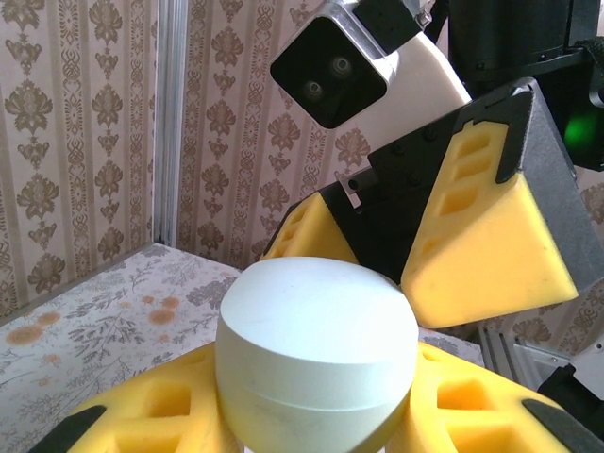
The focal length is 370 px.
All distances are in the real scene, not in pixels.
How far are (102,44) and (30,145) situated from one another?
0.674ft

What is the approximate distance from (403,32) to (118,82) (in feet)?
2.160

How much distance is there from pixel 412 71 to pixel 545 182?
8.4 cm

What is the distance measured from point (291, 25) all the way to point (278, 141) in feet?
0.686

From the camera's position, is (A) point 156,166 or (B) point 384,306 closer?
(B) point 384,306

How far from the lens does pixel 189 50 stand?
28.98 inches

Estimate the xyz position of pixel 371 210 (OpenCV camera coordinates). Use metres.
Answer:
(0.033, -0.008, 0.182)

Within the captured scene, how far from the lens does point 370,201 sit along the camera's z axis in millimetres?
190

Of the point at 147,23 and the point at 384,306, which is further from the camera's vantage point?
the point at 147,23

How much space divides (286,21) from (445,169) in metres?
0.666

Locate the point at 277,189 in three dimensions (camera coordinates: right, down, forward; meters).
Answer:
(-0.057, -0.079, 0.771)

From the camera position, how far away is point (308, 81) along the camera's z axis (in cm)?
15.6

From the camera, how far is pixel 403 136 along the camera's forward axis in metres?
0.154

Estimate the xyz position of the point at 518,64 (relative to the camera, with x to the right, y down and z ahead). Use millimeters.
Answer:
(105, -80, 179)

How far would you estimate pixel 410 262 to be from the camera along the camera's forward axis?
3.65 inches

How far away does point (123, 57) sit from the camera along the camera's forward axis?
64.7 centimetres

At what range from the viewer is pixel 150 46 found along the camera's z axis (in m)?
0.703

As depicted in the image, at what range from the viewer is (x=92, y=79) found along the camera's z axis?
23.72 inches

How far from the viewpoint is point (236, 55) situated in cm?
71.1

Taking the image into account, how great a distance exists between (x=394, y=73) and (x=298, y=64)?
0.130ft

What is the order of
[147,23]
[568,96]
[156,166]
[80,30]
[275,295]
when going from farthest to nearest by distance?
[156,166]
[147,23]
[80,30]
[568,96]
[275,295]

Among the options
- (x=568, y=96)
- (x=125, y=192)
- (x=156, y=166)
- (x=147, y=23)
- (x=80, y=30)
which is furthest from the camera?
(x=156, y=166)

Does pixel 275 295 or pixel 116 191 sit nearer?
pixel 275 295
